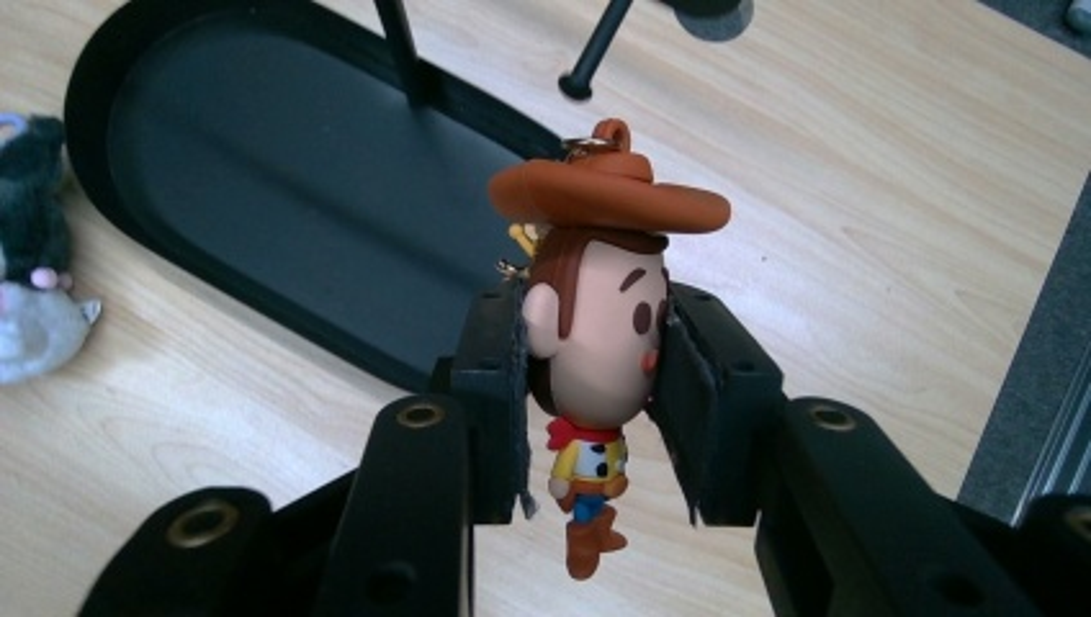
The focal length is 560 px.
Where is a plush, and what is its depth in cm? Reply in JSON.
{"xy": [47, 320], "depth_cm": 26.6}
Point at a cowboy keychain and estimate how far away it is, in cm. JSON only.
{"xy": [587, 212], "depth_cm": 8.6}
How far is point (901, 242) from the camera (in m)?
0.324
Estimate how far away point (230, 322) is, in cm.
30.1
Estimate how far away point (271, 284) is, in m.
0.301
